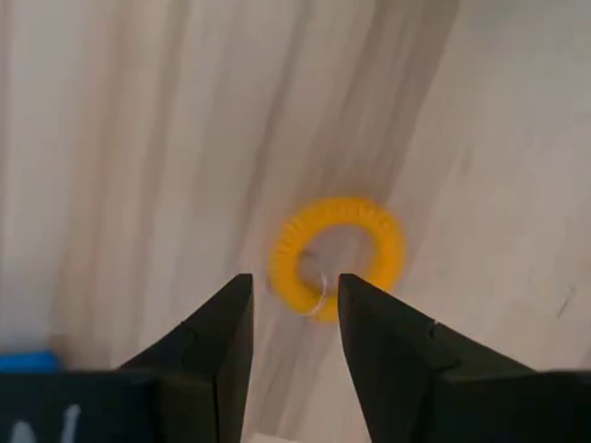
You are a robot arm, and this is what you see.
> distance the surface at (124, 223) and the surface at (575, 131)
17.0 centimetres
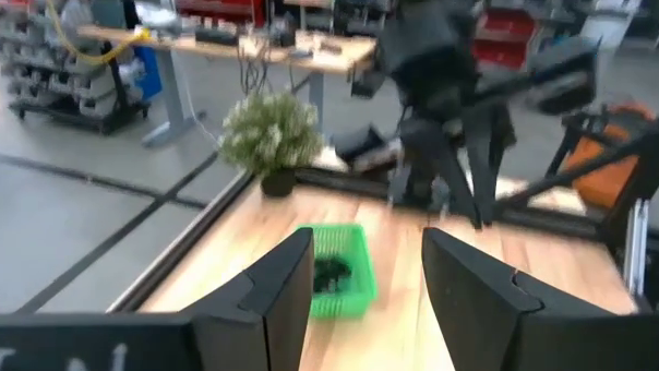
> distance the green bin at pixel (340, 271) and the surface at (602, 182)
184.6 centimetres
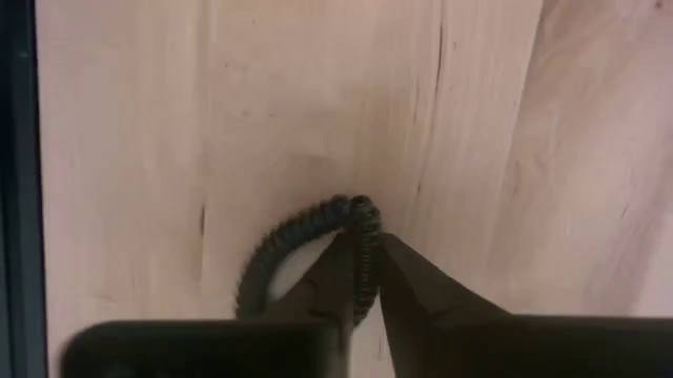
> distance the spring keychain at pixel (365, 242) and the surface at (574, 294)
7.2 centimetres
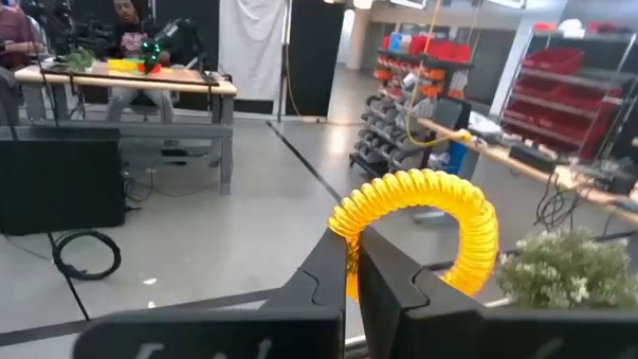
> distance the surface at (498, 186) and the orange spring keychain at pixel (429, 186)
405.2 centimetres
